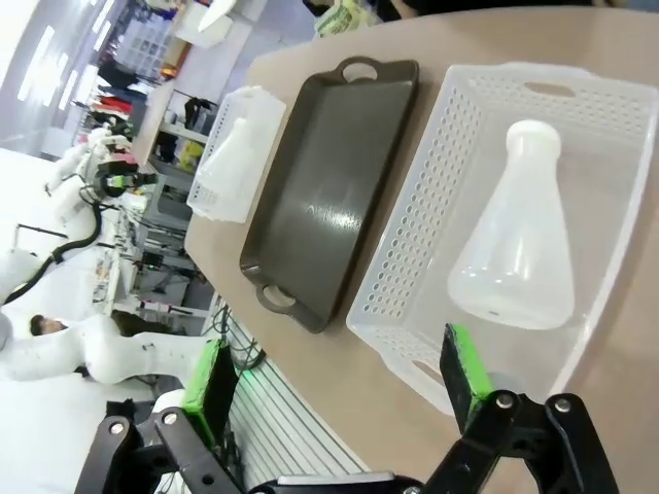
Ranking pixel [113, 20] and the dark brown tray near [330, 175] by distance from the camera, which comes out farther?
1) pixel [113, 20]
2) the dark brown tray near [330, 175]
1)
Depth of pixel [585, 199] from the viewer?
1) 6.0 inches
2) 10.9 inches
2)
Along the viewing direction, how far away is pixel [182, 196]?
1) 116.6 inches
2) 220.2 inches
1)
please estimate depth for pixel [205, 140]
1) 89.5 inches
2) 388.0 inches
3) 238.0 inches
4) 145.9 inches
1)
In this picture, how far from the camera is pixel [92, 160]?
1) 50.3 inches
2) 28.4 inches
2)
Find out if pixel [221, 472] is farther than 1.3 inches from the camera
1) Yes
2) No
1)
Tell me the distance from the viewpoint to pixel [340, 270].
1) 20.0 inches
2) 11.2 inches
3) 6.3 inches
1)
